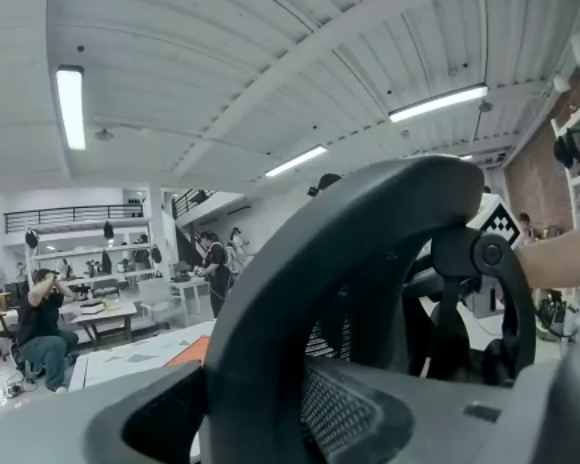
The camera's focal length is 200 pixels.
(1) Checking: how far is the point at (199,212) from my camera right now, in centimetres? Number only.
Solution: 469.4
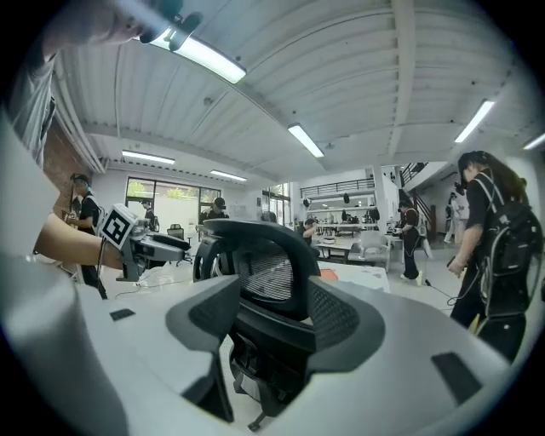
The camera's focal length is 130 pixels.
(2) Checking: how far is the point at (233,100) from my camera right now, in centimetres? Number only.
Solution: 146.2
